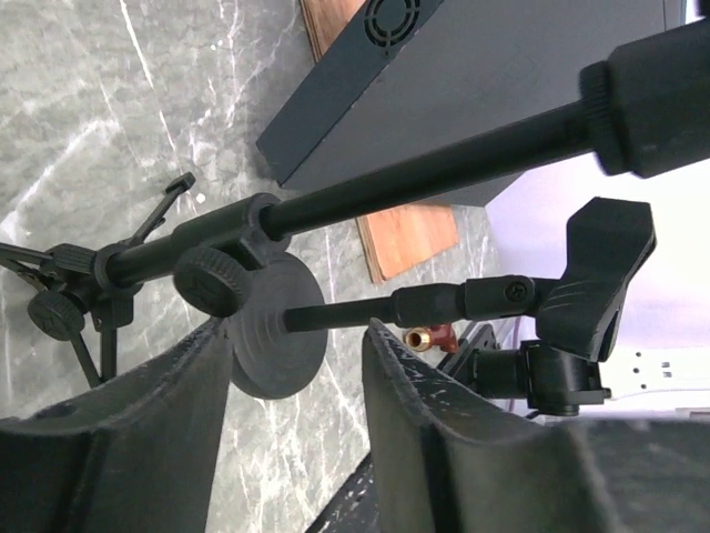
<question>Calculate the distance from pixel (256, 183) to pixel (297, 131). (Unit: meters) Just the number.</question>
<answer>0.062</answer>
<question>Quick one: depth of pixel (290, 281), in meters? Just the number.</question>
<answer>0.353</answer>
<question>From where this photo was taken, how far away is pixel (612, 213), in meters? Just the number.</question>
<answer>0.237</answer>
